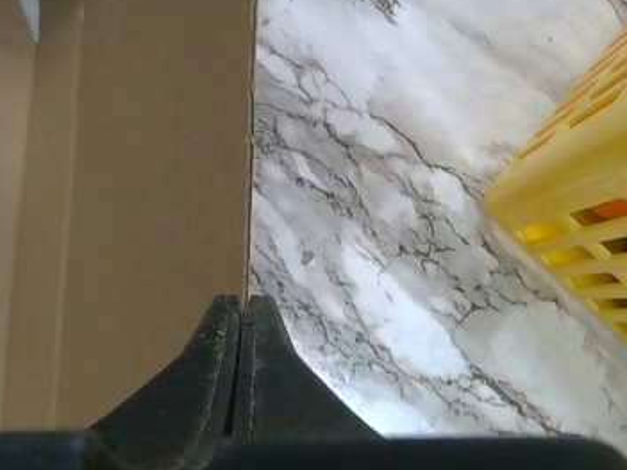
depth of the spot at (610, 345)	33.0 centimeters.
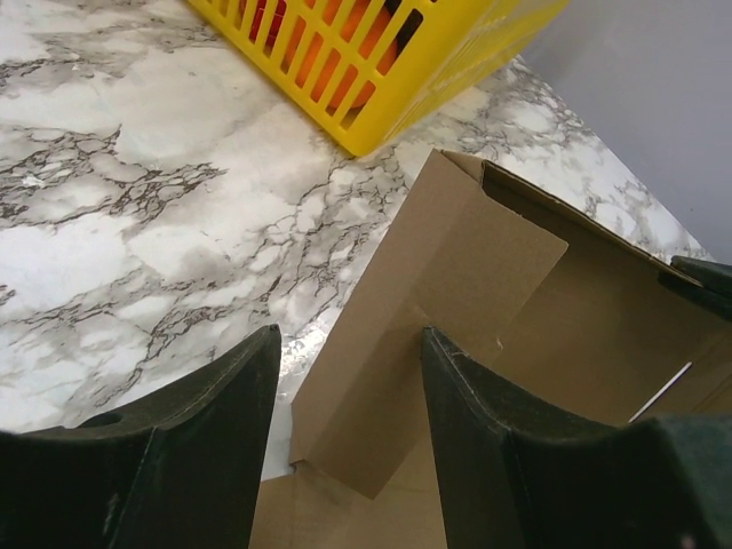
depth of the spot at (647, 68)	59.7 centimeters.
